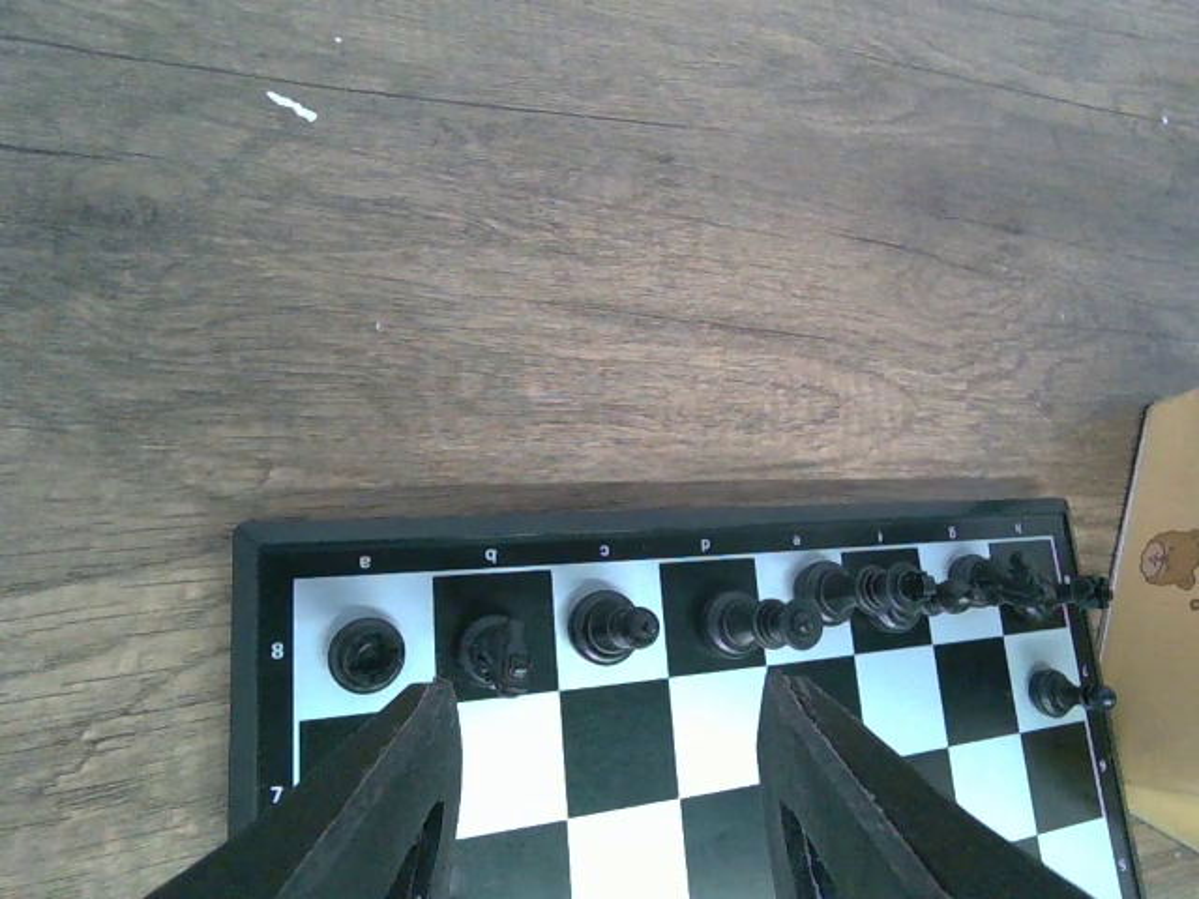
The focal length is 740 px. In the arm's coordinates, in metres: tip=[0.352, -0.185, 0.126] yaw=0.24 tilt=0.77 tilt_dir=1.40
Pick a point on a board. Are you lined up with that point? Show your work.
Board: at (609, 781)
Going straight down, the gripper lands at: (491, 692)
Error right in the image ≈ 0.037 m
Error up in the image ≈ -0.025 m
Image right, in the arm's axes = (cos(yaw), sin(yaw)) = (cos(0.24), sin(0.24)) = (0.971, 0.238)
Image up, in the arm's axes = (-sin(yaw), cos(yaw)) = (-0.238, 0.971)
Move = error right × image right + error up × image up = 0.037 × (0.971, 0.238) + (-0.025) × (-0.238, 0.971) = (0.042, -0.015) m
Target = tip + move = (0.352, -0.185) + (0.042, -0.015) = (0.394, -0.200) m
Distance to move = √(0.042² + (-0.015)²) = 0.045 m
Lined up (within 0.02 m)? 0.045 ≥ 0.02, so no
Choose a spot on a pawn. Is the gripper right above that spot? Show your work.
Pawn: at (1051, 692)
Going straight down, the gripper lands at: (491, 692)
Error right in the image ≈ 0.195 m
Error up in the image ≈ -0.007 m
Image right, in the arm's axes = (cos(yaw), sin(yaw)) = (cos(0.24), sin(0.24)) = (0.971, 0.238)
Image up, in the arm's axes = (-sin(yaw), cos(yaw)) = (-0.238, 0.971)
Move = error right × image right + error up × image up = 0.195 × (0.971, 0.238) + (-0.007) × (-0.238, 0.971) = (0.191, 0.040) m
Target = tip + move = (0.352, -0.185) + (0.191, 0.040) = (0.543, -0.145) m
Distance to move = √(0.191² + 0.040²) = 0.195 m
Lined up (within 0.02 m)? 0.195 ≥ 0.02, so no
